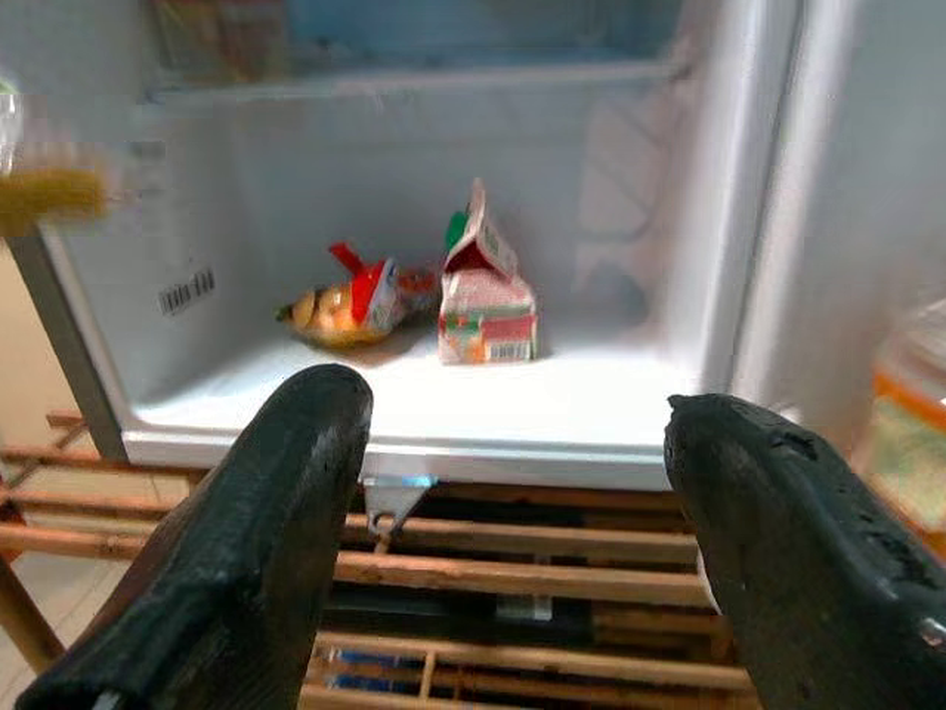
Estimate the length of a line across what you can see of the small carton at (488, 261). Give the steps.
Actual span: about 10.9 cm
Edges: (488, 207), (488, 363)
Span in the image = 363 - 207 = 156 px
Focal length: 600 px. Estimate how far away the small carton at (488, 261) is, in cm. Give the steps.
Depth = focal length * actual span / span in the image = 600 * 10.9 / 156 = 41.9 cm
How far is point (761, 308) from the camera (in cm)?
28.6
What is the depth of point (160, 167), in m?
0.409
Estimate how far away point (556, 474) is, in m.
0.367
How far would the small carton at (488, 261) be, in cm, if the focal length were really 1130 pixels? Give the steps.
Depth = focal length * actual span / span in the image = 1130 * 10.9 / 156 = 79.0 cm
